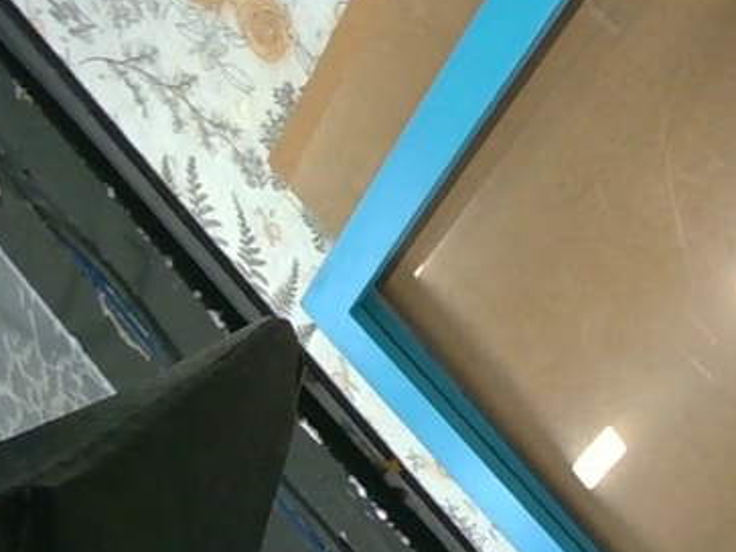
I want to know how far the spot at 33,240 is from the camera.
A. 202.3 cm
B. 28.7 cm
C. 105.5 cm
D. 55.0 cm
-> D.
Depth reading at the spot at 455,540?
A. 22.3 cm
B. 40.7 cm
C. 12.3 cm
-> B.
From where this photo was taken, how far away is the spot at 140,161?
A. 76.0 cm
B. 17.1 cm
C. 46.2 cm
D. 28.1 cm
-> C.
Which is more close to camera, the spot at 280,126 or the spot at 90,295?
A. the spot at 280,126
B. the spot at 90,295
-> A.
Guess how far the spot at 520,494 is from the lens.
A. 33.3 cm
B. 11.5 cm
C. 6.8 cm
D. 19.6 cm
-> A.
